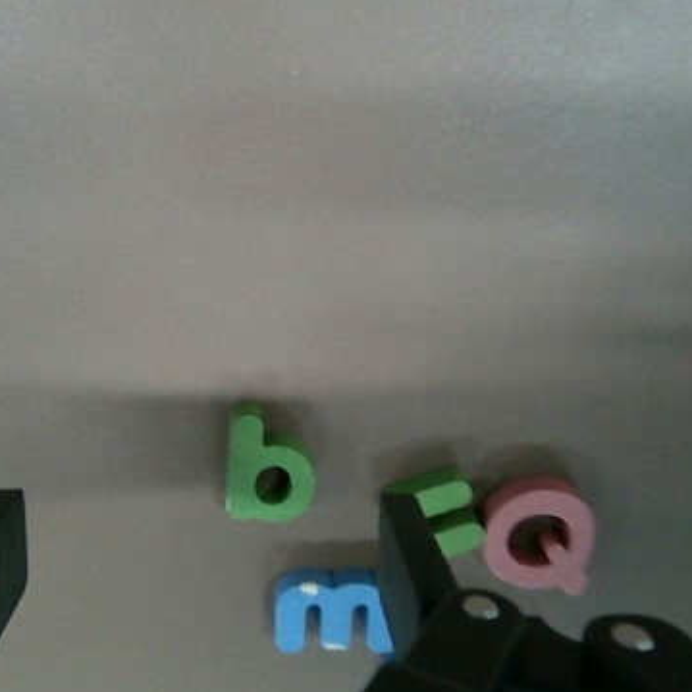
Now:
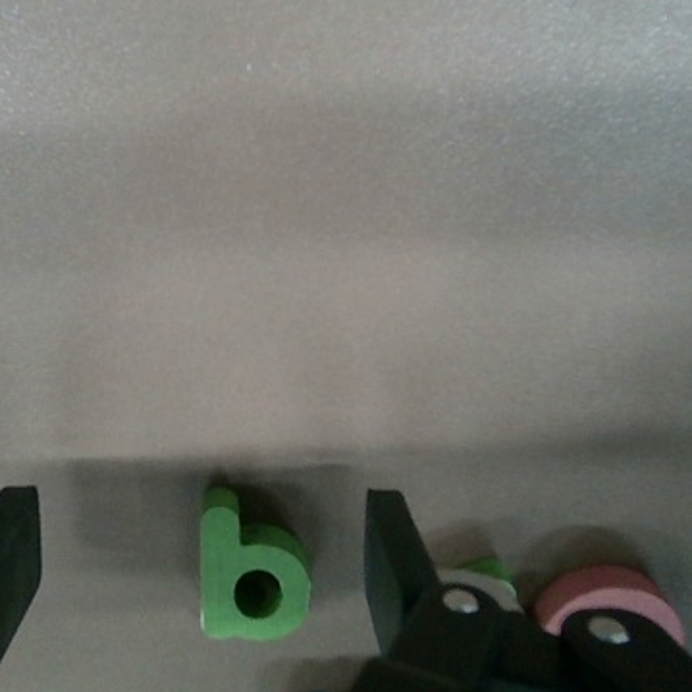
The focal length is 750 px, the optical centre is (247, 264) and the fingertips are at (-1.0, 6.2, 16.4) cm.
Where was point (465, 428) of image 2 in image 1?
[442, 365]
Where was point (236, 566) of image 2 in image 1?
[258, 462]
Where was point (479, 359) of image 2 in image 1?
[455, 310]
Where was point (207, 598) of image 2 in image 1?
[232, 486]
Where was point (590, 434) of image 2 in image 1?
[537, 373]
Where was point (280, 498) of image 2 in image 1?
[293, 412]
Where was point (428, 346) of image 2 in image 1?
[417, 298]
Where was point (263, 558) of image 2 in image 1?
[279, 457]
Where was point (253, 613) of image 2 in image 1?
[268, 500]
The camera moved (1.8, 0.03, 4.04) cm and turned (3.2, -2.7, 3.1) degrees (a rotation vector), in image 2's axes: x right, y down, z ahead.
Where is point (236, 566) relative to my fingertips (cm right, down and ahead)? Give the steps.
In image 1: (258, 462)
Lens distortion: small
Corrected for the turn = (258, 462) rotated by (-3.2, 2.7, -3.1) degrees = (306, 506)
Shift in x = 306 - 236 = 70 px
Pixels from centre = 306 - 247 = 59 px
Depth = (focal length × move right - pixels from centre × move ahead) / shift = (750 × 1.8 - 59 × 4.04) / 70 = (1350 - 238.36) / 70 = 1111.64 / 70 = 15.9 cm
Right of the camera = (x - centre x) × depth / focal length = (236 - 247) × 15.9 / 750 = -0.2 cm
Down from the camera = (y - centre y) × depth / focal length = (566 - 264) × 15.9 / 750 = 6.4 cm
Offset = (right, down, depth) - fingertips = (-0.2, 6.4, 15.9) - (-1.0, 6.2, 16.4) = (0.8, 0.2, -0.5) cm
Would closing now pinch that exact spot? yes
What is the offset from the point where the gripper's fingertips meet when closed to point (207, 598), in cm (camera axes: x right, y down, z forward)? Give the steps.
In image 1: (232, 486)
Lens distortion: small
Corrected for the turn = (232, 486) rotated by (-3.2, 2.7, -3.1) degrees = (281, 532)
Shift in x = 281 - 207 = 74 px
Pixels from centre = 281 - 247 = 34 px
Depth = (focal length × move right - pixels from centre × move ahead) / shift = (750 × 1.8 - 34 × 4.04) / 74 = (1350 - 137.36) / 74 = 1212.64 / 74 = 16.4 cm
Right of the camera = (x - centre x) × depth / focal length = (207 - 247) × 16.4 / 750 = -0.9 cm
Down from the camera = (y - centre y) × depth / focal length = (598 - 264) × 16.4 / 750 = 7.3 cm
Offset = (right, down, depth) - fingertips = (-0.9, 7.3, 16.4) - (-1.0, 6.2, 16.4) = (0.1, 1.1, 0.0) cm
Would closing now pinch that exact spot? maybe
